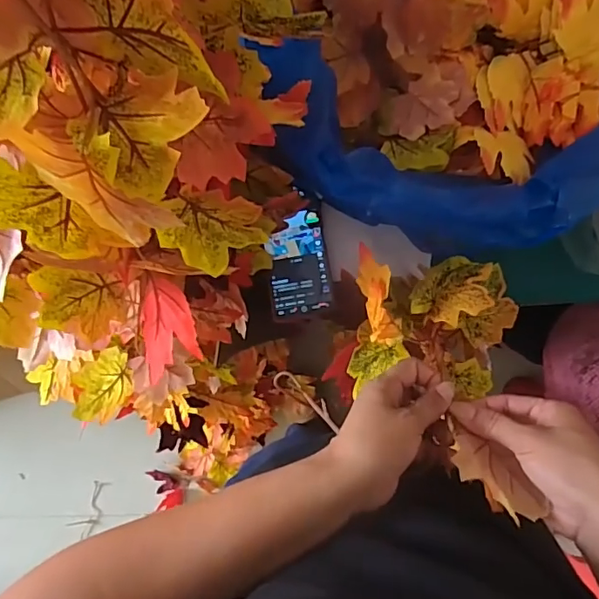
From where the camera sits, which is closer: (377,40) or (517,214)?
(517,214)

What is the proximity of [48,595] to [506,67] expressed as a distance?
599 mm

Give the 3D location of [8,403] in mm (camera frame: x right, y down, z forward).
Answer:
(-839, 298, 1503)

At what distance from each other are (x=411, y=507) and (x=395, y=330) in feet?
0.485

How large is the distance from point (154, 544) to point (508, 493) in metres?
0.243

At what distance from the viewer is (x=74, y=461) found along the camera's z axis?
1.495m

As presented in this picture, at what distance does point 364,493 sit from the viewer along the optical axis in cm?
34.3

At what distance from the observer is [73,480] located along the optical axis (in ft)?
4.870

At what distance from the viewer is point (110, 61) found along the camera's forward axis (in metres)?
0.291

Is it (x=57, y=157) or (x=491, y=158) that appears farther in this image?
(x=491, y=158)

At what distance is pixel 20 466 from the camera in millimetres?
1488

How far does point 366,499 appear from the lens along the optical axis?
1.129 feet

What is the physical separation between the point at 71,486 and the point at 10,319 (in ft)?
4.003

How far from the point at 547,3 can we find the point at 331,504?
0.514 metres

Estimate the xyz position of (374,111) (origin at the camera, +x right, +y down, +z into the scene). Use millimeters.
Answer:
(84, -210, 564)

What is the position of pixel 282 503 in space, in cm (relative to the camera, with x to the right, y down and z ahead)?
(-1.0, 13.1, 33.2)

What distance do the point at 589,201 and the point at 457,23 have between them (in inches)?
8.83

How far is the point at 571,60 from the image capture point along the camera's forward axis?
514mm

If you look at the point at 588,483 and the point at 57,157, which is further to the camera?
the point at 588,483

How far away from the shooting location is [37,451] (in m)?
1.508

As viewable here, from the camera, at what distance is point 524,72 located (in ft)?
1.734

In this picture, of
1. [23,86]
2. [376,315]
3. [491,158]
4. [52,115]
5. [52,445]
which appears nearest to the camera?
[23,86]

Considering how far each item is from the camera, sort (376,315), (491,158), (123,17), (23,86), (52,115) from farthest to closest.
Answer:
(491,158) > (376,315) > (52,115) > (23,86) > (123,17)
